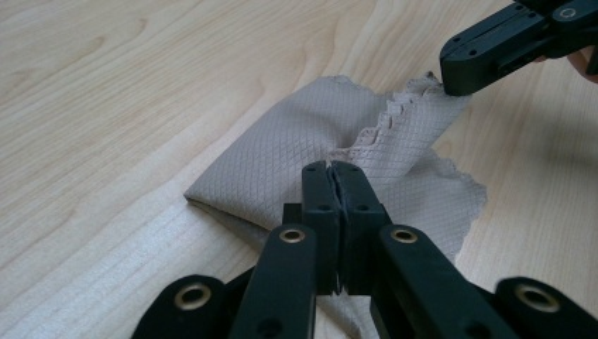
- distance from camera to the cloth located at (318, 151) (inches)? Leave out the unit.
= 6
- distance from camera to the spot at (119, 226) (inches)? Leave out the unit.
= 6
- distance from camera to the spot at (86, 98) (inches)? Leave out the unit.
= 7
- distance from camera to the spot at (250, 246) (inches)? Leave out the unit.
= 6
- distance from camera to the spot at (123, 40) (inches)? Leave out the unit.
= 8
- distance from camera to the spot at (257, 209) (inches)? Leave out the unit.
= 5
